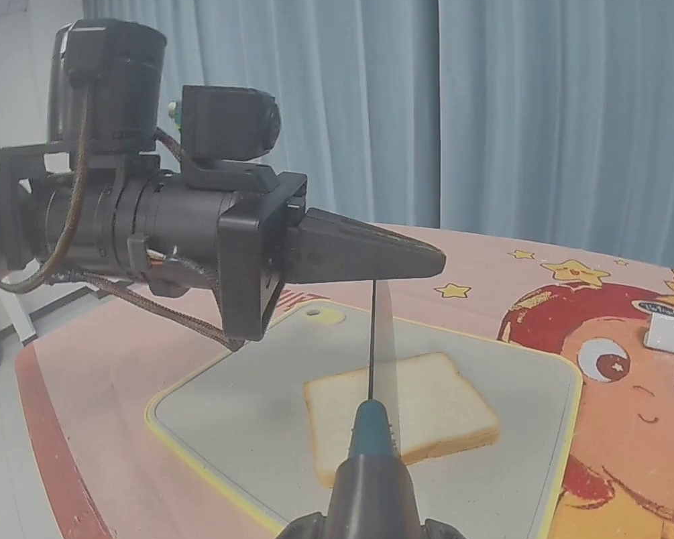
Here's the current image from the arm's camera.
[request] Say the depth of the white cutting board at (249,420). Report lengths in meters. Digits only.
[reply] 0.203
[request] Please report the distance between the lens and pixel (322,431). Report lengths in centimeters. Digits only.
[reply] 17.4
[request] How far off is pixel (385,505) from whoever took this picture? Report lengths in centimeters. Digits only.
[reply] 6.2
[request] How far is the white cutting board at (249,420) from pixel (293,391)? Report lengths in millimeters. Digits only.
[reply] 36
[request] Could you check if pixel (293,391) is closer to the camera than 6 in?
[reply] nope
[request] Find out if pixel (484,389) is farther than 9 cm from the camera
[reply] yep
